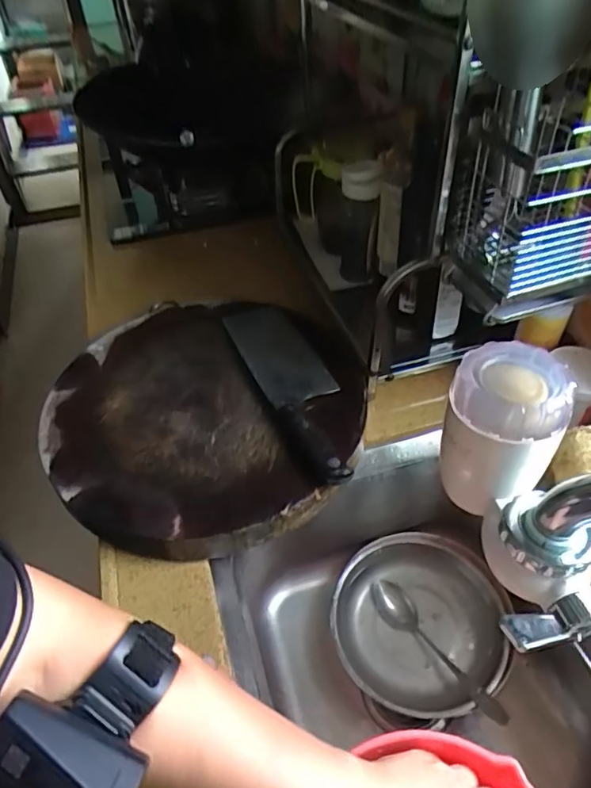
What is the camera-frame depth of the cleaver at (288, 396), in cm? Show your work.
Edge pixels: (250, 307), (350, 477)
True size across the view ≈ 22.2 cm
Size in pixels = √((350 − 250)² + (477 − 307)²) = 197 px
Focal length ≈ 540 px
Distance from the camera = focal length × true size ÷ size in pixels = 540 × 22.2 ÷ 197 = 60.9 cm
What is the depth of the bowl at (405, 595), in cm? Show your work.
Edge pixels: (424, 532), (424, 719)
True size across the view ≈ 22.2 cm
Size in pixels = 719 − 532 = 187 px
Distance from the camera = focal length × true size ÷ size in pixels = 540 × 22.2 ÷ 187 = 64.1 cm
